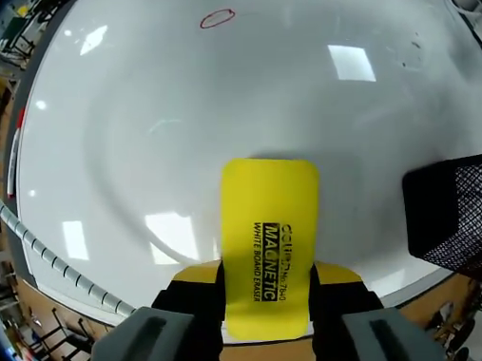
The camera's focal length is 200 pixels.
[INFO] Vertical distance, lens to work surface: 12.6 cm
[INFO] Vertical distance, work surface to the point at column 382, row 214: 0.0 cm
